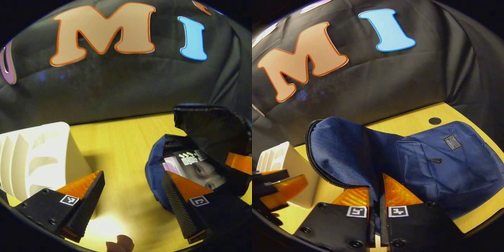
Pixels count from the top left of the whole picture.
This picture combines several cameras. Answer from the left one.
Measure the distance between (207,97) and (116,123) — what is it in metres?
0.522

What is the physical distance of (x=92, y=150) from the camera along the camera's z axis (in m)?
0.381

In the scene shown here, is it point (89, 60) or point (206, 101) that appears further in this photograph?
point (206, 101)

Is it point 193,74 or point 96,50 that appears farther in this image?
point 193,74

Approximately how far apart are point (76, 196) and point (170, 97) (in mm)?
487

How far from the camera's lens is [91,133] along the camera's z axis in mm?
442

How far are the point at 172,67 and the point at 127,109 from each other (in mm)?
264

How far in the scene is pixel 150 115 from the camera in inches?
20.73

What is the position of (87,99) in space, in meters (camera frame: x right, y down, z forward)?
(-0.137, -0.106, 0.367)

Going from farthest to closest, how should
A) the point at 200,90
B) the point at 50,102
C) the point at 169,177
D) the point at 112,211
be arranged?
1. the point at 200,90
2. the point at 50,102
3. the point at 112,211
4. the point at 169,177

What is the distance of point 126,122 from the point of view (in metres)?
0.490

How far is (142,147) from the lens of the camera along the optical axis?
40.1cm

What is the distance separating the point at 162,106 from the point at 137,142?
0.703 ft

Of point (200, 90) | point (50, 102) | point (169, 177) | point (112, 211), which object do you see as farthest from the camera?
point (200, 90)

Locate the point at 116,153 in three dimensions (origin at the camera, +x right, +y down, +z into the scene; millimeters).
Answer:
(-34, 111, 382)

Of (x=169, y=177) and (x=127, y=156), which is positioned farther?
(x=127, y=156)

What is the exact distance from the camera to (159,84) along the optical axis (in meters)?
0.385

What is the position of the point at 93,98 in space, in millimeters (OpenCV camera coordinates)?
(-114, -111, 373)

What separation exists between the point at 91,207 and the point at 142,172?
0.914 feet

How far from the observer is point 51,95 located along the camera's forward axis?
1.021 feet

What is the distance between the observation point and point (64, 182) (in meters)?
0.135

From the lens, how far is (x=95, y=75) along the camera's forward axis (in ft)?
1.003

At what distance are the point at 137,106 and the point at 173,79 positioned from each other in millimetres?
197
